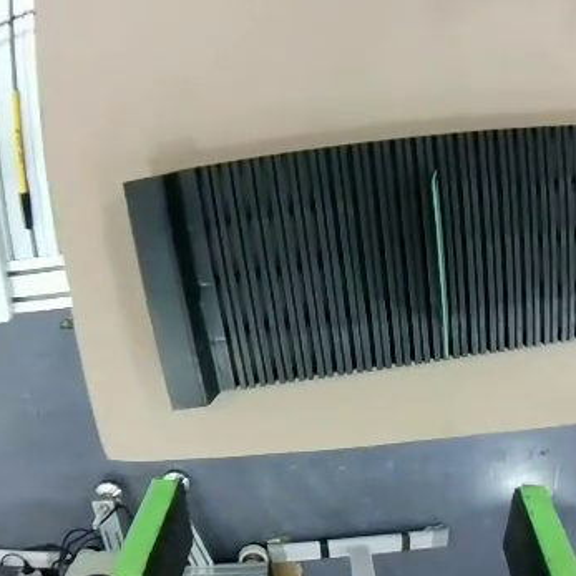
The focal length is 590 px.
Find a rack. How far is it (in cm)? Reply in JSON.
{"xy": [304, 271], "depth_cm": 44.3}
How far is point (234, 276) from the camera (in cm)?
44.1
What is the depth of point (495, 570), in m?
1.726
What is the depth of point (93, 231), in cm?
44.4
